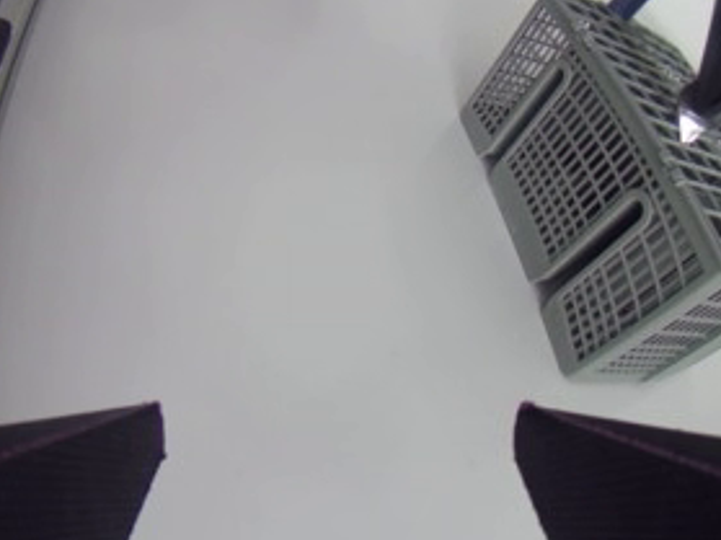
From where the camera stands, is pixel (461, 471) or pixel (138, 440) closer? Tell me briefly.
Going with pixel (138, 440).
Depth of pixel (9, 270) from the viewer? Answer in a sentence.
It's about 0.215 m away.
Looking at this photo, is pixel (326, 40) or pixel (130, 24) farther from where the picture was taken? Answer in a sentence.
I think pixel (326, 40).
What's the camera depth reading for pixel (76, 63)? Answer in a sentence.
The depth is 0.294 m.
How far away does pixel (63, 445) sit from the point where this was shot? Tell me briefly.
0.073 m from the camera.
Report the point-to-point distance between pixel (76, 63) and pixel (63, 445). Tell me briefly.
Straight line: 0.289 m.
